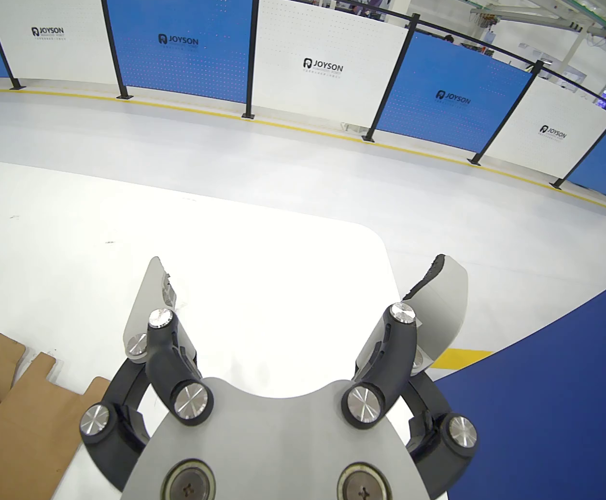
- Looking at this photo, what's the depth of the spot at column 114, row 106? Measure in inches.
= 81.1
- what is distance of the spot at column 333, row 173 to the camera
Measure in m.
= 2.070
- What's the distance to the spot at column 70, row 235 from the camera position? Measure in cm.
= 30.3
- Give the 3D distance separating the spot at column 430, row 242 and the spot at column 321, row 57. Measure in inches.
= 79.4
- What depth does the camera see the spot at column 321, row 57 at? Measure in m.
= 2.189
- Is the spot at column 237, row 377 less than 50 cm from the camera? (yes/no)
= Yes.
